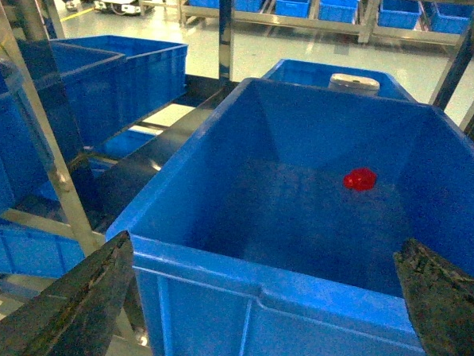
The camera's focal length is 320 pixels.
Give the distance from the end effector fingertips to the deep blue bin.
roughly 0.105 meters

